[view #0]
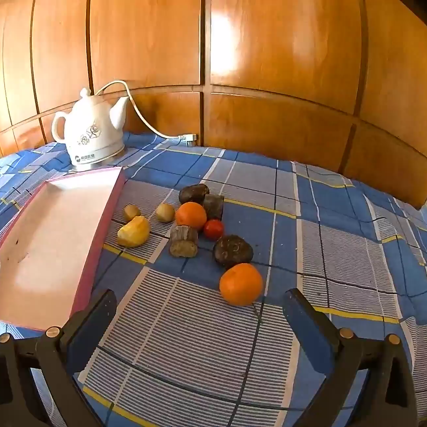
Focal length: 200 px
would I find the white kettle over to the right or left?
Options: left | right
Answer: left
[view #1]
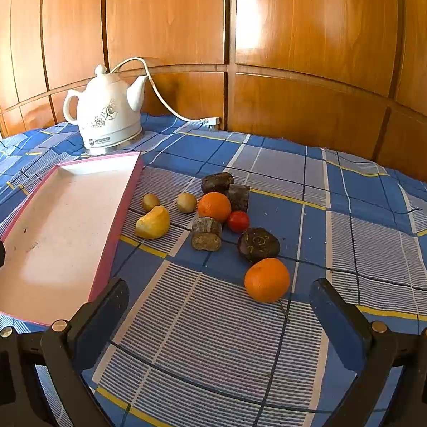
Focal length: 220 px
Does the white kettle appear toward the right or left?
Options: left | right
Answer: left
